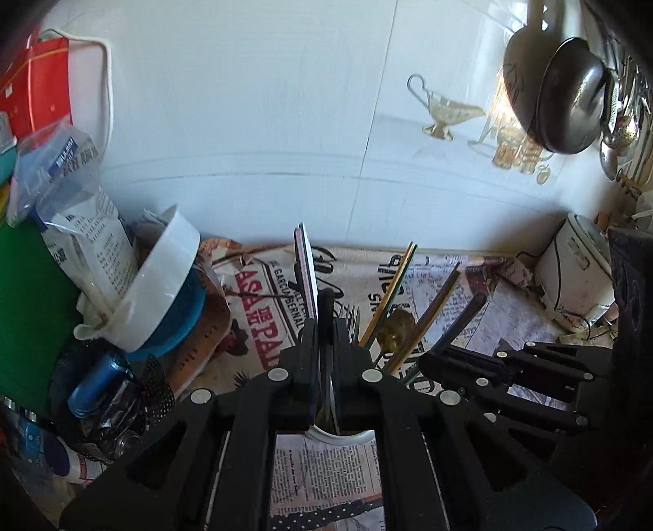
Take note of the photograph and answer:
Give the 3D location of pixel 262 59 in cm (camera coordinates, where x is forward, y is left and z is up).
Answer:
(19.4, 6.8, 21.6)

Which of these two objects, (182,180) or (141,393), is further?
(182,180)

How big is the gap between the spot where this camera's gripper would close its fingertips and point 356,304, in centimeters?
26.2

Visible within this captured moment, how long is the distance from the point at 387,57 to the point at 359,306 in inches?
13.67

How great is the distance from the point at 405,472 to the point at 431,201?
383 millimetres

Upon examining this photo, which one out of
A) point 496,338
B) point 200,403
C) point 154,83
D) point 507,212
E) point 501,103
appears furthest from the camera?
point 507,212

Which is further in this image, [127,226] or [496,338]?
[496,338]

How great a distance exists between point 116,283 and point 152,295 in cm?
4.6

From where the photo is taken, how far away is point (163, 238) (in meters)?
0.194

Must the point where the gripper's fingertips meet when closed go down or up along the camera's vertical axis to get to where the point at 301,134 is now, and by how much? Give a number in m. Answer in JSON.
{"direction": "up", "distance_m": 0.187}

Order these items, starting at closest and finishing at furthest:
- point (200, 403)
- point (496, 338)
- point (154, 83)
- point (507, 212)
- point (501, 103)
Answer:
point (200, 403)
point (154, 83)
point (501, 103)
point (496, 338)
point (507, 212)

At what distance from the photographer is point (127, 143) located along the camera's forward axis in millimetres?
220

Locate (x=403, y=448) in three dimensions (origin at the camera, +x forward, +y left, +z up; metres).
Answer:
(0.047, -0.019, -0.046)

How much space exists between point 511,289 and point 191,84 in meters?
0.685

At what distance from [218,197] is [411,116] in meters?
0.273

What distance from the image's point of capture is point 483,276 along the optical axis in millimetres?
475

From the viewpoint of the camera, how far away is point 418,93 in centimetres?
23.9

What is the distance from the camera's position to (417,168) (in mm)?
319

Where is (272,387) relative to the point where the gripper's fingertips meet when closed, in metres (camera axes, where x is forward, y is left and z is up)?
(-0.059, 0.017, -0.005)

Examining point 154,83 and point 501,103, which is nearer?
point 154,83

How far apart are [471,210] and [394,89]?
255 millimetres

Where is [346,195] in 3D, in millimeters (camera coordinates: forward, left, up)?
(340, -27, 94)

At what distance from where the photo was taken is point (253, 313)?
0.348 m

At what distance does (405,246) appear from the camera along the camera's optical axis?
42.9 centimetres

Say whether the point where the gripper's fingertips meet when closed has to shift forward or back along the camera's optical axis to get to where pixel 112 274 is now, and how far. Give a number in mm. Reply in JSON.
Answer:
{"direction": "forward", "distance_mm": 41}

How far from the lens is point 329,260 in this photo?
383 millimetres

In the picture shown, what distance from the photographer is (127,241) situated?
0.220 meters
